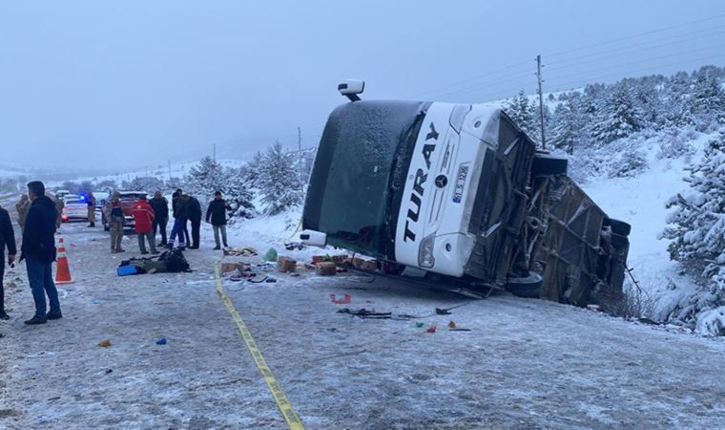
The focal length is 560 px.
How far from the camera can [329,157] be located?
845cm

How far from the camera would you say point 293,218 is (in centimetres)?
2520

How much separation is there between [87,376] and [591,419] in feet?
13.3

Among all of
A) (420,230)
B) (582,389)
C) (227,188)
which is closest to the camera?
(582,389)

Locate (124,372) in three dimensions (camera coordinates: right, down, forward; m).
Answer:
(-2.08, 1.37, 4.93)

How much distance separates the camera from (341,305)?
7.91 metres

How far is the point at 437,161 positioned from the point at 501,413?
428cm

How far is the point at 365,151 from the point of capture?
319 inches

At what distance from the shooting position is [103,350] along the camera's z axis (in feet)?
18.7

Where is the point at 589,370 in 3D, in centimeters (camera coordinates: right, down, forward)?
(199, 136, 494)

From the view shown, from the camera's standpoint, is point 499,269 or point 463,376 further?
point 499,269

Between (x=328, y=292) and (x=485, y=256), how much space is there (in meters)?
2.65

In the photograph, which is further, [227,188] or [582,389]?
[227,188]

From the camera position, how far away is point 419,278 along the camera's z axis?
337 inches

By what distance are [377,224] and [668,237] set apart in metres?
8.27

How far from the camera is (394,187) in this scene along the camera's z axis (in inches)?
308

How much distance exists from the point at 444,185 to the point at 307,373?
359cm

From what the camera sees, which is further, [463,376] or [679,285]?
[679,285]

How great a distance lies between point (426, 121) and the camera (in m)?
7.84

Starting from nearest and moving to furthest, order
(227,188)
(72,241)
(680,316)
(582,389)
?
(582,389) < (680,316) < (72,241) < (227,188)

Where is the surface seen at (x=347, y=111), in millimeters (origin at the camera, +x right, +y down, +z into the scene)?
(-222, -1556, 8469)

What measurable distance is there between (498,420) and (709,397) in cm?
184

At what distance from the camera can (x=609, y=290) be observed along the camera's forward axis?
10.6m
